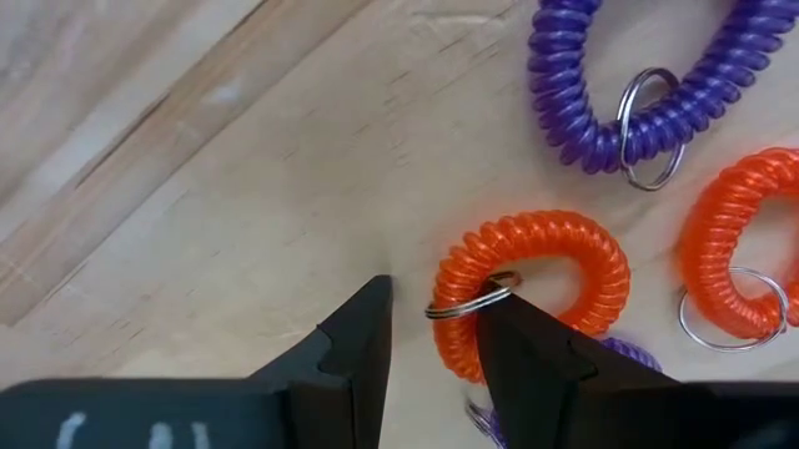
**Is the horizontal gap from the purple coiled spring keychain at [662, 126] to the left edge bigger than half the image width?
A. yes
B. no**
A. yes

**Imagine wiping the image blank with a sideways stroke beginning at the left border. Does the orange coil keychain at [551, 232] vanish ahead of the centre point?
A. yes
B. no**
B. no

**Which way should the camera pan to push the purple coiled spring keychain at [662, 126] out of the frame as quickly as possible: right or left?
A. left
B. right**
A. left

